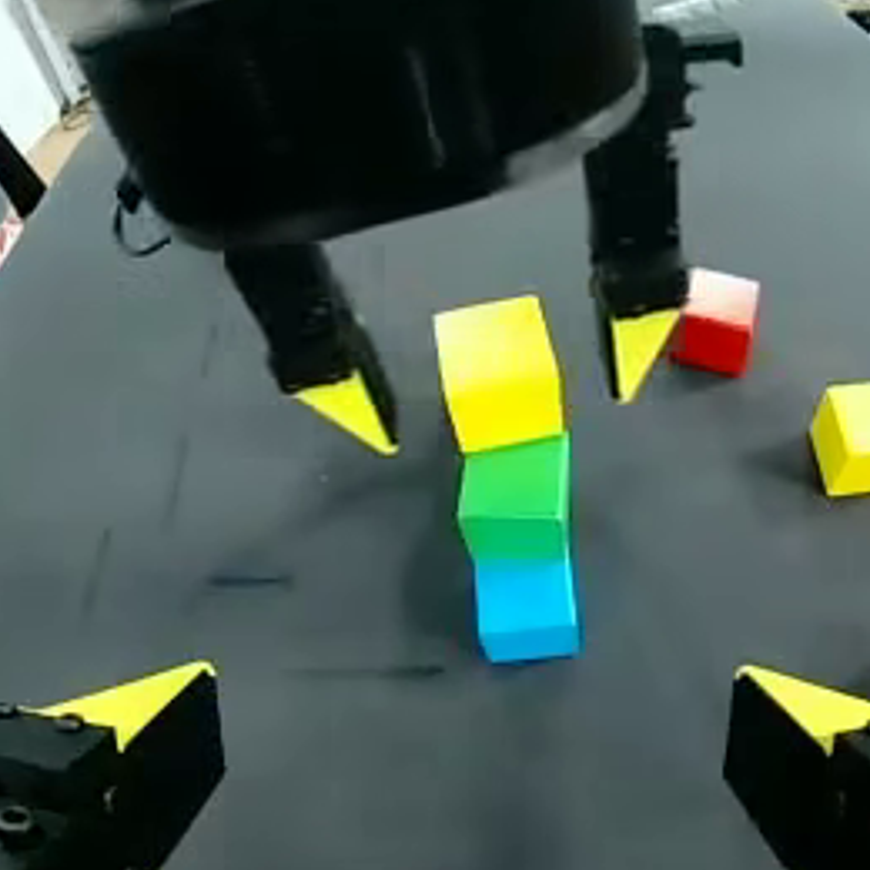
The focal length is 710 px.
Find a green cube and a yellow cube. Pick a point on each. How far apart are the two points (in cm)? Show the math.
Green cube: at (516, 490), depth ≈ 19.7 cm
Yellow cube: at (864, 446), depth ≈ 21.7 cm
Difference across the image ≈ 12.4 cm
Depth difference = 21.7 − 19.7 = 2.0 cm
Distance = √(difference across the image² + depth difference²) = √(12.4² + 2.0²) = 12.6 cm
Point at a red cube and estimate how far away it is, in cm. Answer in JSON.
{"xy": [717, 322], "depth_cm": 25.9}
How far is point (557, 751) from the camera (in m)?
0.206
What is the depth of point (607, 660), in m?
0.221
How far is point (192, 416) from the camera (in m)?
0.311
